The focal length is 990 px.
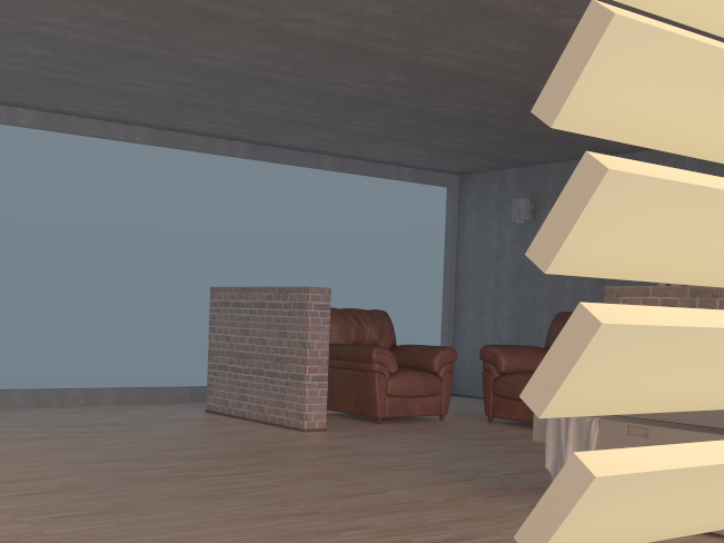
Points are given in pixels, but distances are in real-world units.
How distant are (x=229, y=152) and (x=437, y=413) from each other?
125 inches

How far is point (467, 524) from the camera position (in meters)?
4.12

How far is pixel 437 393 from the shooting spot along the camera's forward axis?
27.0 ft

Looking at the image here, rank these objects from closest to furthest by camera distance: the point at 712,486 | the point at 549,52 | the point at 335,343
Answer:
the point at 712,486 < the point at 549,52 < the point at 335,343

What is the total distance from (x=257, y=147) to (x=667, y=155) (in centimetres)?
378

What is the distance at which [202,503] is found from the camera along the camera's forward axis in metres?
4.30

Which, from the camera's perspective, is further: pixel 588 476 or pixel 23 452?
pixel 23 452

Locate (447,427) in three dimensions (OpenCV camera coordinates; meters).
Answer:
(0.67, 1.23, 7.79)

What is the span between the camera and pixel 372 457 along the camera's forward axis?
19.5 ft

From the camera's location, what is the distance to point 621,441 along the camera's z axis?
4.24m

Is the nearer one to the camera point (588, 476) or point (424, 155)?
point (588, 476)

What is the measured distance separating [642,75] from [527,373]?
7760 mm

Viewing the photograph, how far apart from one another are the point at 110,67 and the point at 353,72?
163 centimetres

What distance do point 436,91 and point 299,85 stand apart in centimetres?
98

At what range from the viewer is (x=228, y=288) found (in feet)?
26.3

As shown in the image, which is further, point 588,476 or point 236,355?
point 236,355

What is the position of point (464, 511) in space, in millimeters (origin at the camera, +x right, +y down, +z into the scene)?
(458, 1076, 4410)

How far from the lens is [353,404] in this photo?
8.06 meters

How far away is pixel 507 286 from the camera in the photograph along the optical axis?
1058cm

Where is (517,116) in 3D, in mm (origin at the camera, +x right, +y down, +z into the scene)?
(1216, -1213, 7950)

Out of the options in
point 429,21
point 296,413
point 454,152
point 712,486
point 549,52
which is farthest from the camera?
point 454,152

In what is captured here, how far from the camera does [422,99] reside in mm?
7424

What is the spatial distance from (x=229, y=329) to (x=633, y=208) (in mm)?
7631
